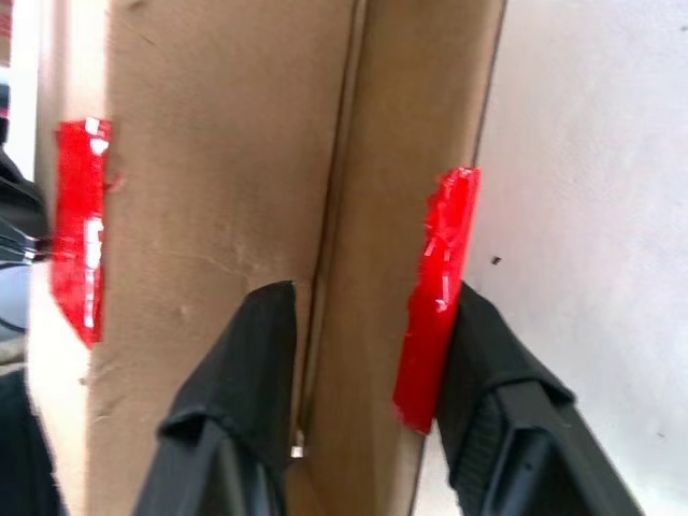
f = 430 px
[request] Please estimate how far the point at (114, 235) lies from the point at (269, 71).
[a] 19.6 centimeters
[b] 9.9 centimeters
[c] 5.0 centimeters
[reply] c
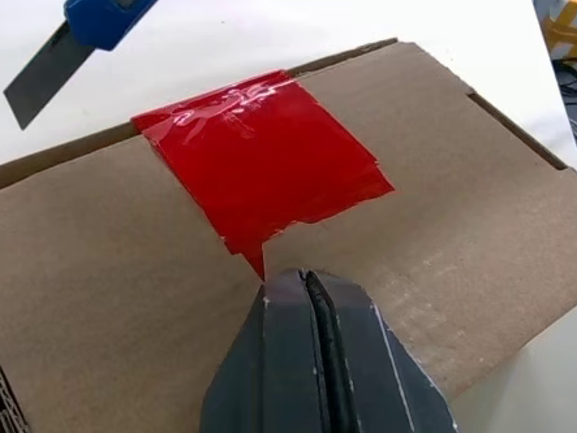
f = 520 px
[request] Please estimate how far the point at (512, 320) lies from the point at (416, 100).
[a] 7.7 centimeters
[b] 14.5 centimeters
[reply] a
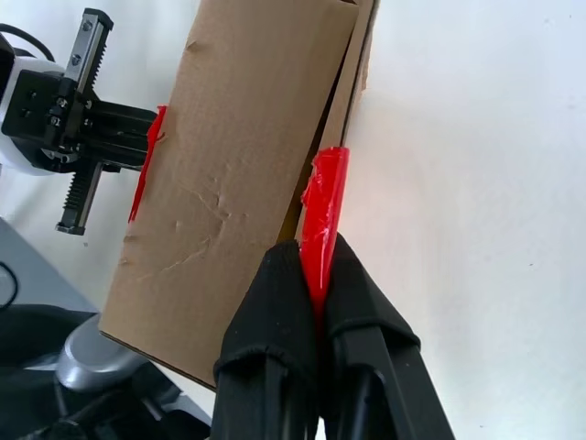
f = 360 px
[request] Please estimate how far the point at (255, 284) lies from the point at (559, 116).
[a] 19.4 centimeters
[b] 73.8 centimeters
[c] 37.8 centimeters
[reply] a
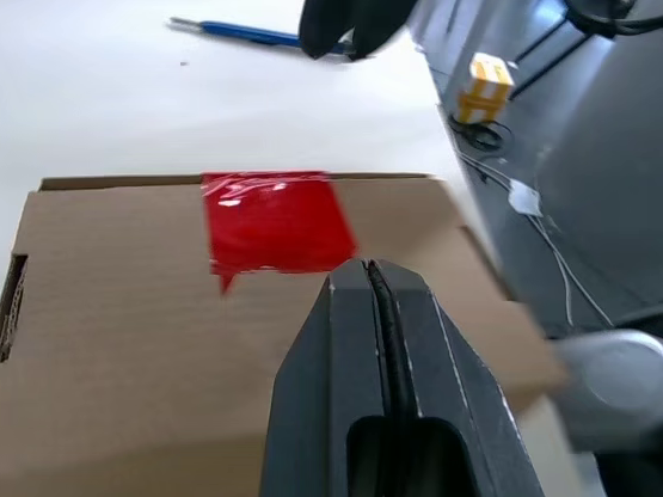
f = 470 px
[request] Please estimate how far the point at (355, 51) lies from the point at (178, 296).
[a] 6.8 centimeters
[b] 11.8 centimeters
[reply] b
